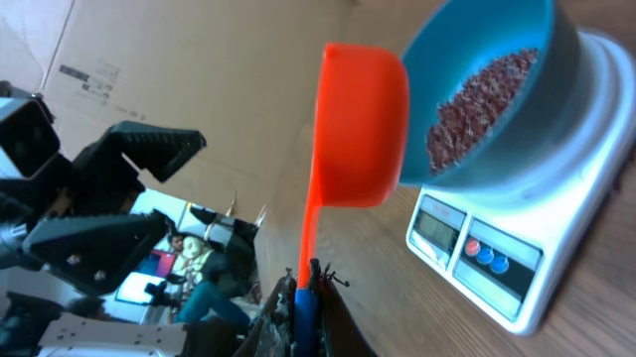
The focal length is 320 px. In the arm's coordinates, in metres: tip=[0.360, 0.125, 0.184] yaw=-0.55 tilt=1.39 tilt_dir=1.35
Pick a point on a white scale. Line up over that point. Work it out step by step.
White scale: pixel (493, 234)
Where the gripper would land: below the image
Gap right in the image ≈ -0.033 m
Gap up in the image ≈ 0.103 m
Image right, in the arm's axes = (cos(yaw), sin(yaw)) = (cos(-0.55), sin(-0.55)) = (0.853, -0.523)
Image up, in the arm's axes = (-sin(yaw), cos(yaw)) = (0.523, 0.853)
Move = gap right · image right + gap up · image up = -0.033 · (0.853, -0.523) + 0.103 · (0.523, 0.853) = (0.026, 0.105) m
New position = tip + move = (0.360, 0.125) + (0.026, 0.105) = (0.386, 0.230) m
Distance to move = √(0.026² + 0.105²) = 0.108 m
Lined up to begin with (within 0.02 m)? 0.108 ≥ 0.02, so no
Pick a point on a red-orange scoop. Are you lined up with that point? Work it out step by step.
Red-orange scoop: pixel (363, 87)
Where the gripper would land: below the image
Gap right in the image ≈ 0.042 m
Gap up in the image ≈ 0.048 m
Image right, in the arm's axes = (cos(yaw), sin(yaw)) = (cos(-0.55), sin(-0.55)) = (0.853, -0.523)
Image up, in the arm's axes = (-sin(yaw), cos(yaw)) = (0.523, 0.853)
Move = gap right · image right + gap up · image up = 0.042 · (0.853, -0.523) + 0.048 · (0.523, 0.853) = (0.061, 0.019) m
New position = tip + move = (0.360, 0.125) + (0.061, 0.019) = (0.421, 0.144) m
Distance to move = √(0.061² + 0.019²) = 0.064 m
Lined up (within 0.02 m)? 0.064 ≥ 0.02, so no
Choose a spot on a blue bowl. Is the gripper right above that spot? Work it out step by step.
Blue bowl: pixel (478, 30)
Where the gripper would land: below the image
Gap right in the image ≈ 0.055 m
Gap up in the image ≈ 0.244 m
Image right, in the arm's axes = (cos(yaw), sin(yaw)) = (cos(-0.55), sin(-0.55)) = (0.853, -0.523)
Image up, in the arm's axes = (-sin(yaw), cos(yaw)) = (0.523, 0.853)
Move = gap right · image right + gap up · image up = 0.055 · (0.853, -0.523) + 0.244 · (0.523, 0.853) = (0.175, 0.179) m
New position = tip + move = (0.360, 0.125) + (0.175, 0.179) = (0.535, 0.304) m
Distance to move = √(0.175² + 0.179²) = 0.250 m
Lined up (within 0.02 m)? 0.250 ≥ 0.02, so no
